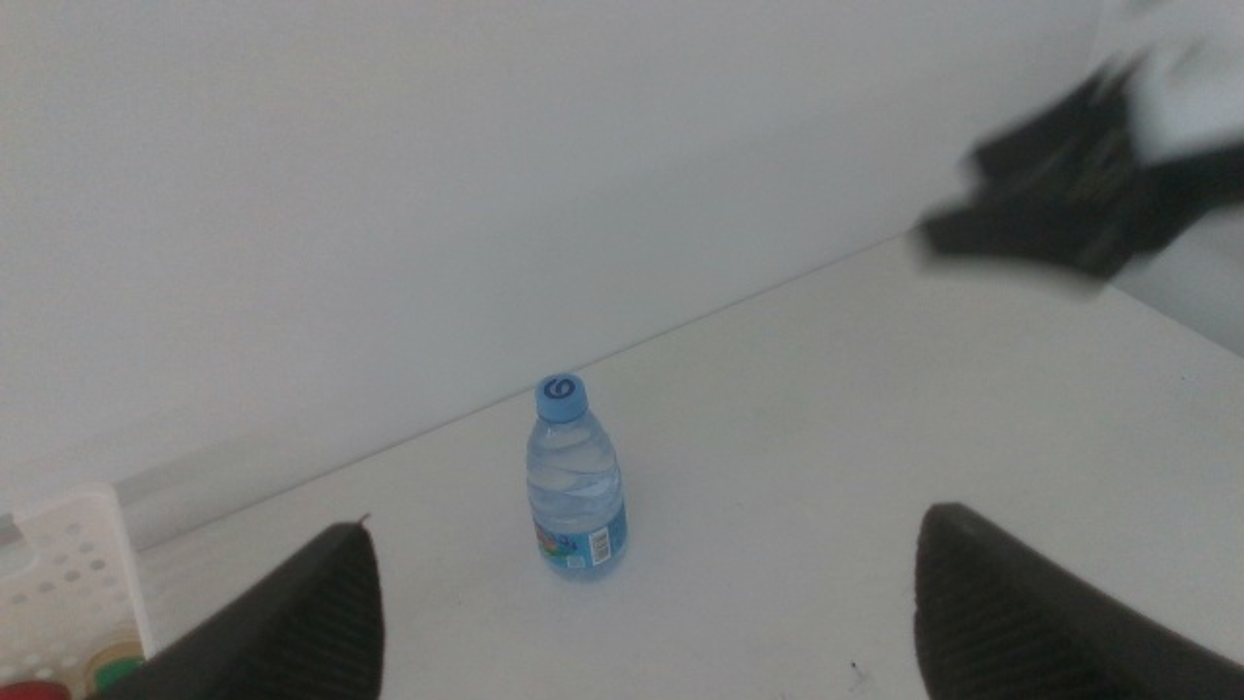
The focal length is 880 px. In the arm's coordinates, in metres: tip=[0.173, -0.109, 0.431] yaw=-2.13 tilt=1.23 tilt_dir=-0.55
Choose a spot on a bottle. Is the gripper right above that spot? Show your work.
Bottle: at (576, 477)
Spot straight below the gripper: below the picture
Offset right in the picture ≈ -0.044 m
Offset up in the picture ≈ 0.302 m
Picture right, in the arm's axes = (cos(yaw), sin(yaw)) = (cos(-2.13), sin(-2.13)) = (-0.531, -0.848)
Picture up, in the arm's axes = (-sin(yaw), cos(yaw)) = (0.848, -0.531)
Move = offset right × picture right + offset up × picture up = -0.044 × (-0.531, -0.848) + 0.302 × (0.848, -0.531) = (0.279, -0.123) m
Goal = tip + move = (0.173, -0.109) + (0.279, -0.123) = (0.452, -0.232) m
Distance to move = √(0.279² + (-0.123)²) = 0.305 m
Lined up (within 0.02 m)? 0.305 ≥ 0.02, so no
